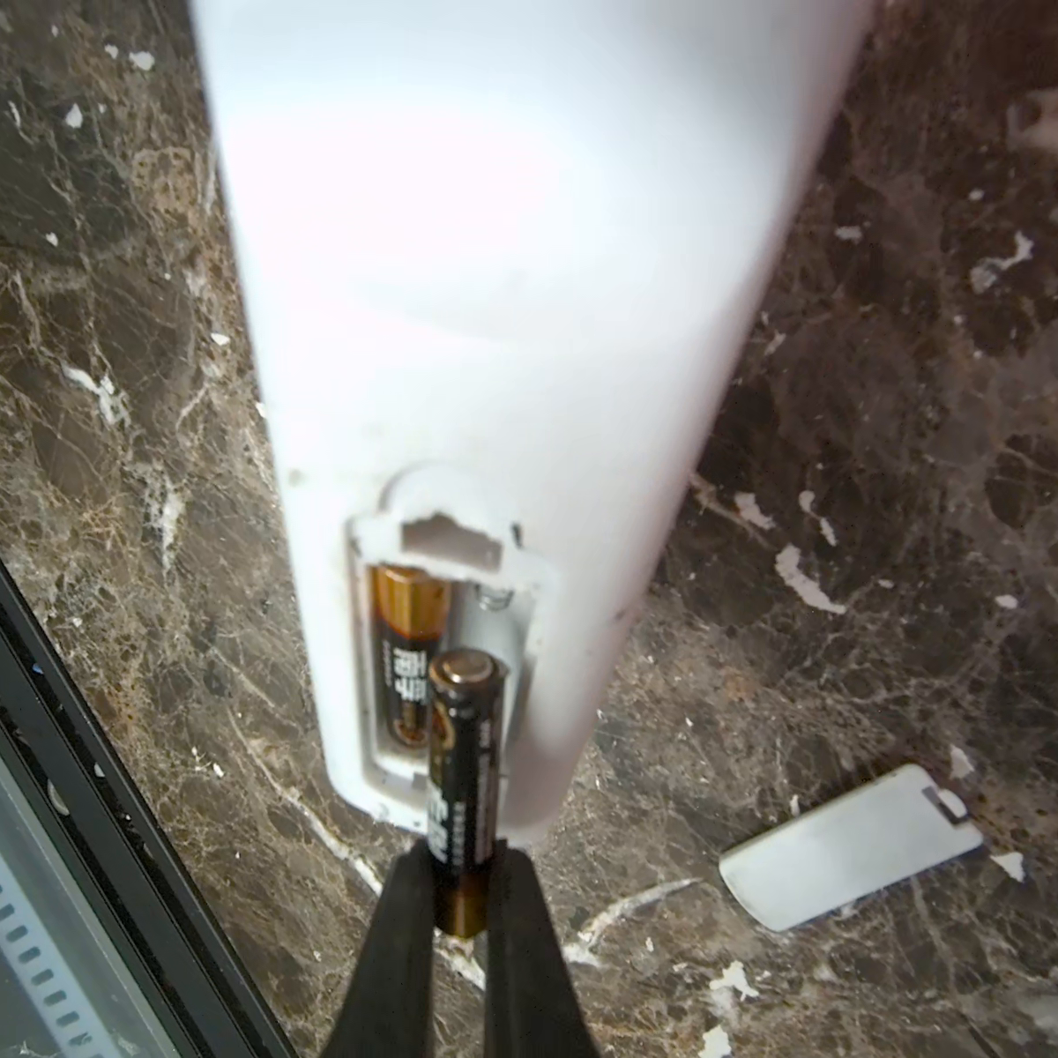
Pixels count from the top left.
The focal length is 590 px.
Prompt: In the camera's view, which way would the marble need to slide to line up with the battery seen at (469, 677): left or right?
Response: Left

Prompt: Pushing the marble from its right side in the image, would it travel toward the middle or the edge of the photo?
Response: The middle

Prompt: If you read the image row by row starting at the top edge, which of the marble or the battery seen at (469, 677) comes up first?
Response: The marble

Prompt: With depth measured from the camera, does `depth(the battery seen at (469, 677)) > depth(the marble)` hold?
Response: No

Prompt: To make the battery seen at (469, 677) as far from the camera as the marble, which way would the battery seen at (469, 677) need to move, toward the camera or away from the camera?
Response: Away from the camera

